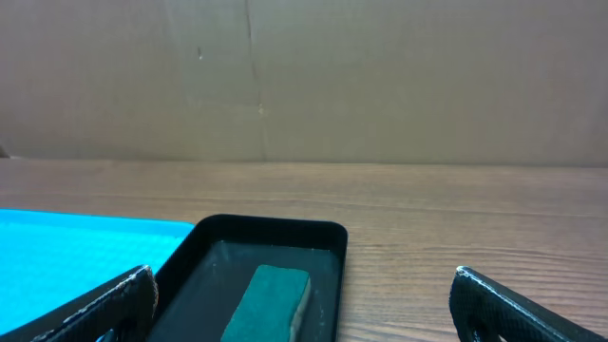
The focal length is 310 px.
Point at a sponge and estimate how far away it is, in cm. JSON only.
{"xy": [271, 303], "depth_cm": 28.1}
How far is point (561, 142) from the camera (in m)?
0.549
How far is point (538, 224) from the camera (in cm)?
41.3
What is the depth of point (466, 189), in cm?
50.7
